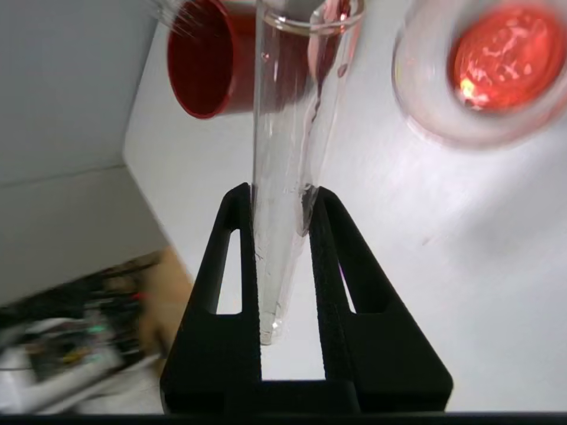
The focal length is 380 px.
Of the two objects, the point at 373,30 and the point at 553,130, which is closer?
the point at 553,130

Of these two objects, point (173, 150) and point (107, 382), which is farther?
point (107, 382)

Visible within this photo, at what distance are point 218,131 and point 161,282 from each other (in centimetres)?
203.9

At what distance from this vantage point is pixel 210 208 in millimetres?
452

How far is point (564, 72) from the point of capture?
20.8 cm

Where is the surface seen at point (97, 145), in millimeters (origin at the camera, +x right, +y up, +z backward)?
(-278, 100, -543)

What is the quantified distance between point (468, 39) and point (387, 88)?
5.8 cm

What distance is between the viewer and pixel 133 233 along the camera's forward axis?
33.10 inches

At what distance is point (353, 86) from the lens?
0.292 m

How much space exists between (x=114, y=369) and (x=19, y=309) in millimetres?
720

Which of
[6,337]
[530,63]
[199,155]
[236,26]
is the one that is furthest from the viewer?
[6,337]

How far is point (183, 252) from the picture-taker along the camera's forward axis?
1.681 ft

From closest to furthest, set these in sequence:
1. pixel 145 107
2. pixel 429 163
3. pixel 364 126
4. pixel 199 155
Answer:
pixel 429 163, pixel 364 126, pixel 199 155, pixel 145 107

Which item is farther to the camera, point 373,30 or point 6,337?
point 6,337

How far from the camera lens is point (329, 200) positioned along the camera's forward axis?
11.9cm

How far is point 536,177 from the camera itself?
0.227m

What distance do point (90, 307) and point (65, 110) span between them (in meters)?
2.421

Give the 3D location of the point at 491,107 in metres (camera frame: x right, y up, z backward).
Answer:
(0.121, 0.062, -0.233)

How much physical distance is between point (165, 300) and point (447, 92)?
2278 mm

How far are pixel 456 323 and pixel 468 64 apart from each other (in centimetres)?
17.1

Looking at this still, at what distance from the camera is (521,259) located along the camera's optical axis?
0.241 m

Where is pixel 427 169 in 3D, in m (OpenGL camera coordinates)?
(0.097, 0.029, -0.268)

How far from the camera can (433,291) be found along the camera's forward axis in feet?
0.932
